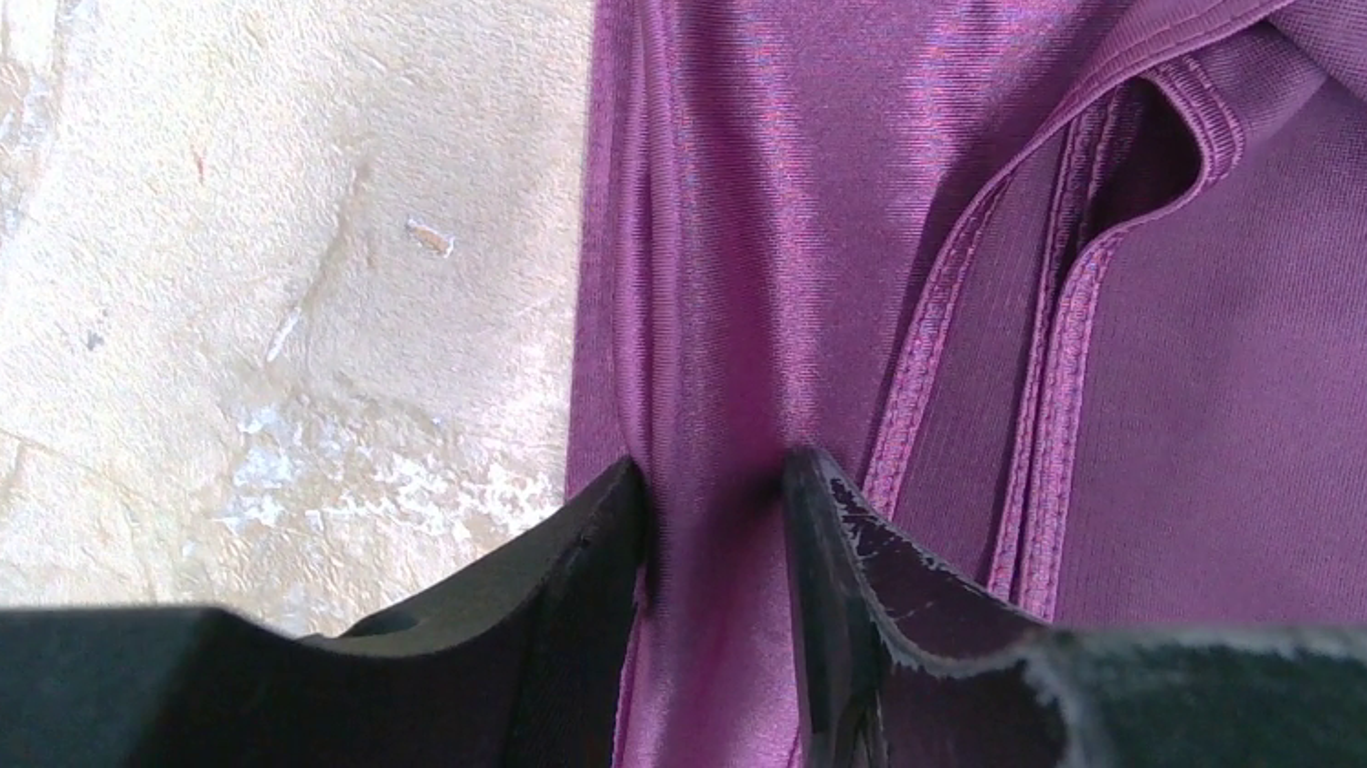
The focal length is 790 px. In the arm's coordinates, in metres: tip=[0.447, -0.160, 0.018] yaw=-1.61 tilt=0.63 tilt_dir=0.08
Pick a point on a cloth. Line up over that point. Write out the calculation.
Cloth: at (1059, 202)
Spot straight below the gripper: (725, 469)
Error right in the picture ≈ 0.057 m
Error up in the picture ≈ 0.050 m
Picture right, in the arm's axes = (cos(yaw), sin(yaw)) = (cos(-1.61), sin(-1.61)) = (-0.039, -0.999)
Picture up, in the arm's axes = (-sin(yaw), cos(yaw)) = (0.999, -0.039)
Move = error right × picture right + error up × picture up = 0.057 × (-0.039, -0.999) + 0.050 × (0.999, -0.039) = (0.048, -0.059) m
Goal = tip + move = (0.447, -0.160) + (0.048, -0.059) = (0.495, -0.219) m
Distance to move = √(0.048² + (-0.059)²) = 0.076 m
Lined up already (within 0.02 m)? 0.076 ≥ 0.02, so no
